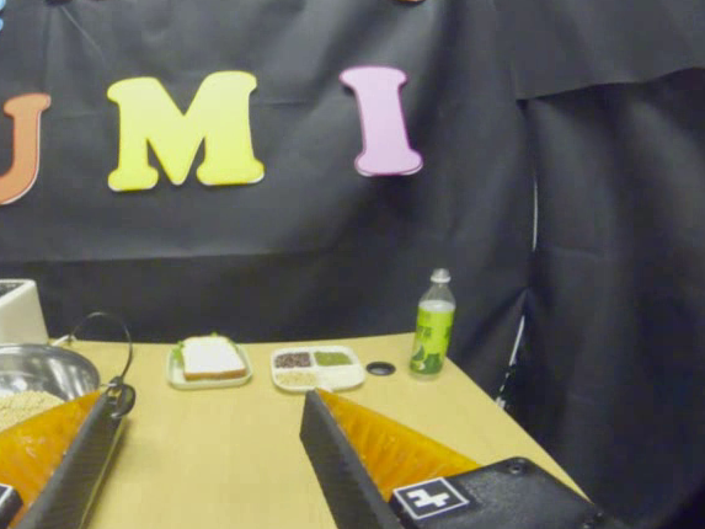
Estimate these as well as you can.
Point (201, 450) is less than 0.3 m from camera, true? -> no
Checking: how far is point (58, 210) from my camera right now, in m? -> 0.704 m
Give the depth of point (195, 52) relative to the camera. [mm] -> 759 mm
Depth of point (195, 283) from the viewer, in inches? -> 33.3 in
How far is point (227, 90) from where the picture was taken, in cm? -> 80.4 cm
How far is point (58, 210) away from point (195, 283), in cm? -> 38.1 cm
